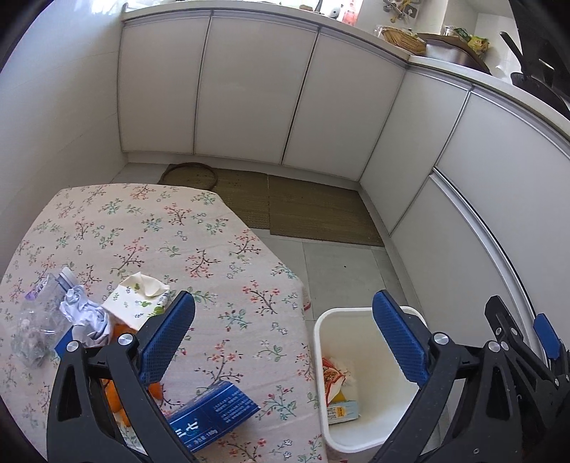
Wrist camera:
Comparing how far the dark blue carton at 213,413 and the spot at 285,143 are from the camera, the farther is the spot at 285,143.
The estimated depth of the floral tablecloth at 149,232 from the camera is 12.8 in.
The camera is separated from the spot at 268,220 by 32.3 in.
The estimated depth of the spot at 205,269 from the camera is 12.5 in.
